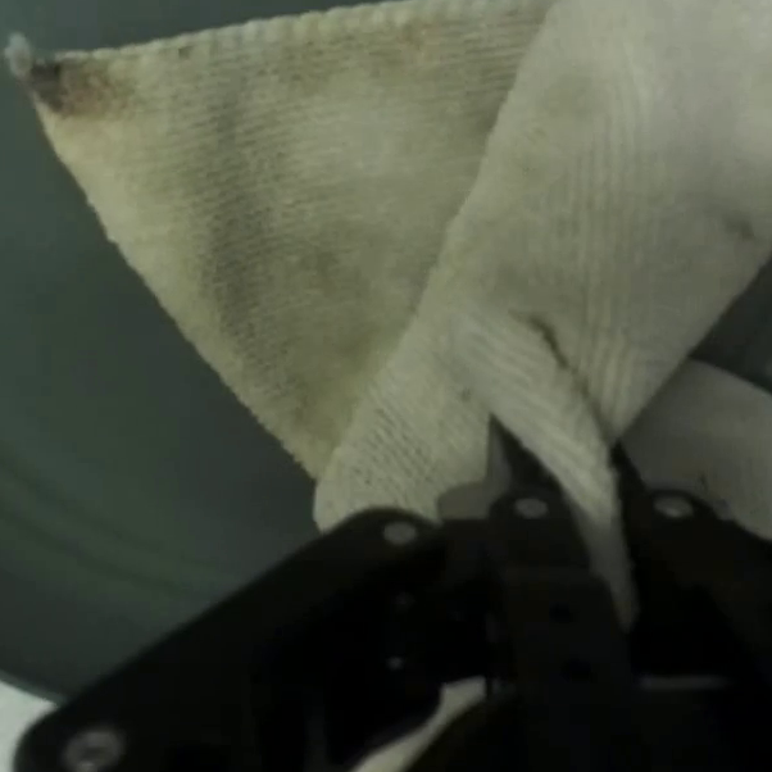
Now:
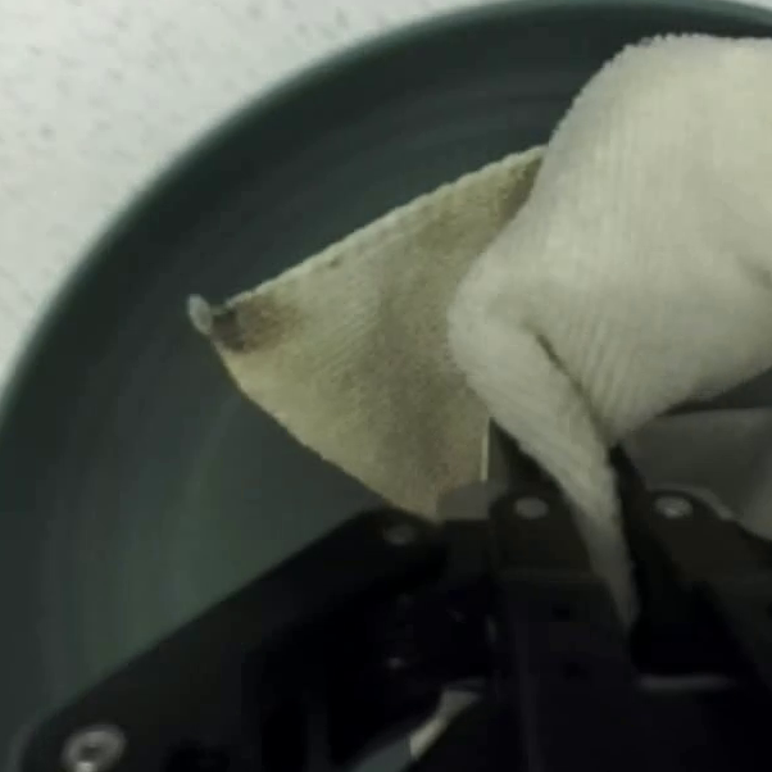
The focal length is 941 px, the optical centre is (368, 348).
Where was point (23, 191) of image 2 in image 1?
out of view
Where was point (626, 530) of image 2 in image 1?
on the gripper
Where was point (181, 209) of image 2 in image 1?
out of view
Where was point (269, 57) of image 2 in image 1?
out of view
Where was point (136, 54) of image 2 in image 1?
out of view
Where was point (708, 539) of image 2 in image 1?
on the gripper
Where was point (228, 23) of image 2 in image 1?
out of view
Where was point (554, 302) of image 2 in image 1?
moved
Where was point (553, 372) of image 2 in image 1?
moved
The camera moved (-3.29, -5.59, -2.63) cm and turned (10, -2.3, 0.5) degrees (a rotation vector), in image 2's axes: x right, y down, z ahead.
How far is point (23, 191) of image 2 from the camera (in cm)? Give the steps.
In image 1: out of view, so can't triangulate
Depth ≈ 19.2 cm
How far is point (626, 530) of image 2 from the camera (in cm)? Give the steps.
In image 1: it moves with the camera, so can't triangulate
Depth ≈ 12.8 cm
